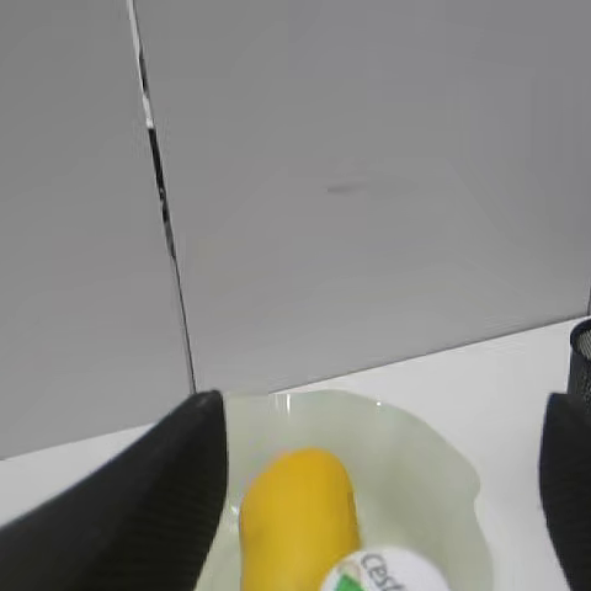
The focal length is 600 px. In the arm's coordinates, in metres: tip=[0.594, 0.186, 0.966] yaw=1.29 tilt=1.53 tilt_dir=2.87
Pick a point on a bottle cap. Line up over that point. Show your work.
Bottle cap: at (385, 574)
Where the gripper would land: (376, 583)
Gap right in the image ≈ 0.001 m
Gap up in the image ≈ 0.002 m
Image right, in the arm's axes = (cos(yaw), sin(yaw)) = (cos(1.29), sin(1.29)) = (0.277, 0.961)
Image up, in the arm's axes = (-sin(yaw), cos(yaw)) = (-0.961, 0.277)
Move = gap right * image right + gap up * image up = 0.001 * (0.277, 0.961) + 0.002 * (-0.961, 0.277) = (-0.002, 0.002) m
Target = tip + move = (0.594, 0.186) + (-0.002, 0.002) = (0.592, 0.188) m
Length of the move = sqrt((-0.002)^2 + 0.002^2) = 0.003 m
Lined up already (within 0.02 m)? 0.003 < 0.02, so yes
